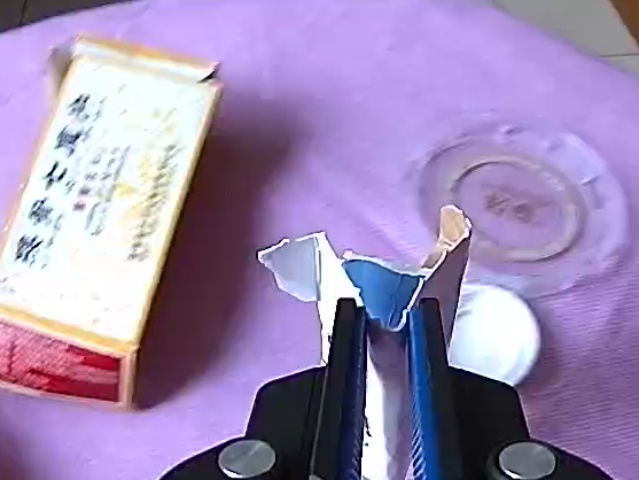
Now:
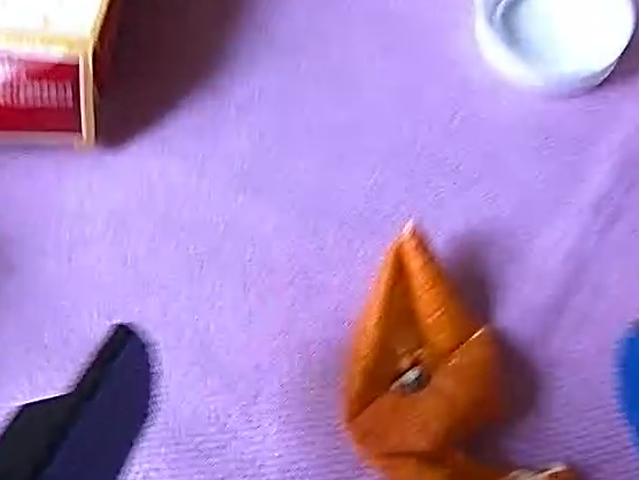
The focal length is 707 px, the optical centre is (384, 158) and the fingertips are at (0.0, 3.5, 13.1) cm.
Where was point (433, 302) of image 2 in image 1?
out of view
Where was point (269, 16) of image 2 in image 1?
[263, 318]
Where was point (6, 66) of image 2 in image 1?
[64, 349]
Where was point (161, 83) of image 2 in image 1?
[178, 363]
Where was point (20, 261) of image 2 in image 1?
out of view
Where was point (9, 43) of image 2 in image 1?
[67, 335]
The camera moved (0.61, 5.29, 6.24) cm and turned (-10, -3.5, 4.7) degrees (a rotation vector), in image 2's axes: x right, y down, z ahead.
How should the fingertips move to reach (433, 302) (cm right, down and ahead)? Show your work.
Same point in image 1: out of view, so can't triangulate
Estimated depth ≈ 13.6 cm
Right of the camera = (x − centre x) × depth ÷ focal length = (433 − 384) × 13.6 ÷ 707 = 0.9 cm
Down from the camera = (y − centre y) × depth ÷ focal length = (302 − 158) × 13.6 ÷ 707 = 2.8 cm
From the fingertips = (right, down, depth) − fingertips = (0.9, 2.8, 13.6) − (0.0, 3.5, 13.1) = (0.9, -0.7, 0.5) cm
Is that point where the fingertips would close? maybe
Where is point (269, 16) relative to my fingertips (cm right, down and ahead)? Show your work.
Same point in image 1: (263, 318)
Lens distortion: small
Corrected for the turn = (263, 318) rotated by (10, 3.5, -4.7) degrees = (318, 199)
Parallax in y = 199 − 16 = 183 px
Pixels from centre = 199 − 158 = 41 px
Depth = (focal length × move down − pixels from centre × move ahead) ÷ parallax = (707 × 5.29 − 41 × 6.24) ÷ 183 = (3740.03 − 255.84) ÷ 183 = 3484.19 ÷ 183 = 19.0 cm
Right of the camera = (x − centre x) × depth ÷ focal length = (269 − 384) × 19.0 ÷ 707 = -3.1 cm
Down from the camera = (y − centre y) × depth ÷ focal length = (16 − 158) × 19.0 ÷ 707 = -3.8 cm
From the fingertips = (right, down, depth) − fingertips = (-3.1, -3.8, 19.0) − (0.0, 3.5, 13.1) = (-3.1, -7.3, 5.9) cm
Is that point where the fingertips would close? no
